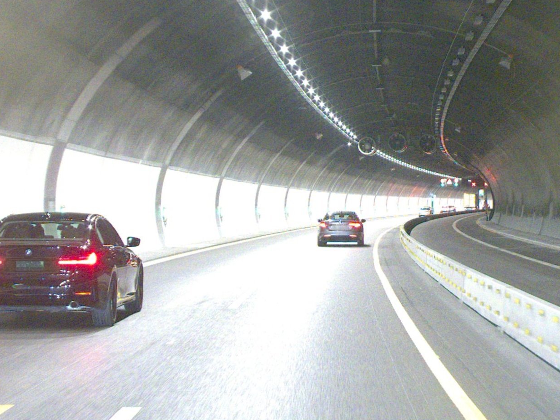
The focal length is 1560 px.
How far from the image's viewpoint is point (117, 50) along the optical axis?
36669 millimetres

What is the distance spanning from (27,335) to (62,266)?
3.14 feet

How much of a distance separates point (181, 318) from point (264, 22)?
2671cm

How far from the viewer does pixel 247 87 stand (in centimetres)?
5992

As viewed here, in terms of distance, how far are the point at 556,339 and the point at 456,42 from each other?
4548 centimetres

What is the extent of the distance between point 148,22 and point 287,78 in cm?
2885

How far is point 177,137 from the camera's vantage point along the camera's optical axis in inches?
2175

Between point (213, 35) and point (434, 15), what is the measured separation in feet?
35.8

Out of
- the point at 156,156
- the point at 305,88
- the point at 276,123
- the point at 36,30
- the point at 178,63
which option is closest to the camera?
the point at 36,30

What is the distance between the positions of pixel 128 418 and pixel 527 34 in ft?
135

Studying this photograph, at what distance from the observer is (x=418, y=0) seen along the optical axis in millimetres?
50035

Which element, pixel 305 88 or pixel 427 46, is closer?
pixel 427 46

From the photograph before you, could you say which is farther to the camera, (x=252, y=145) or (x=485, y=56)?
(x=252, y=145)

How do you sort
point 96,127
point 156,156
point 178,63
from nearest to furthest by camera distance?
point 96,127, point 178,63, point 156,156

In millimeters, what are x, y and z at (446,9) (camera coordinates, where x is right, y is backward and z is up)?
(5526, -51483, 6573)

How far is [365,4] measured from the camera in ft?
166

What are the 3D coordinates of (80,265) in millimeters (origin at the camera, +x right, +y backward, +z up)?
(-2313, -18117, -639)

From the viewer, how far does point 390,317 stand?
21.6m

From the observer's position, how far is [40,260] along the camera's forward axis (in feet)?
59.4

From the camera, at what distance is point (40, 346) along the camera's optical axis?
1714 centimetres

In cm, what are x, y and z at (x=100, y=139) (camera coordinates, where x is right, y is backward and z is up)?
(-482, -4211, 189)

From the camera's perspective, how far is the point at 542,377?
14.1m

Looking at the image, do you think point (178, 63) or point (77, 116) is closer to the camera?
point (77, 116)
